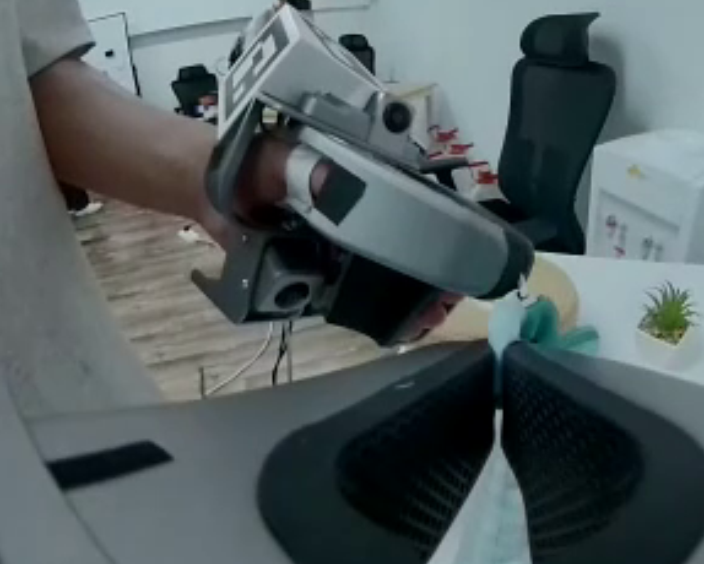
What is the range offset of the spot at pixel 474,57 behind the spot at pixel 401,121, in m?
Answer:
1.53
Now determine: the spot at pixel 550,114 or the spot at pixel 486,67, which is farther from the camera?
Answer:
spot at pixel 486,67
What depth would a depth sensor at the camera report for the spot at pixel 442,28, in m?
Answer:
2.02
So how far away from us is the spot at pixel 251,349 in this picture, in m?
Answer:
1.73
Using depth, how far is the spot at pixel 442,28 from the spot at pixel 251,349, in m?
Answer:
2.16
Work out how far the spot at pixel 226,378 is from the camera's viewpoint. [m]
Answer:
1.62
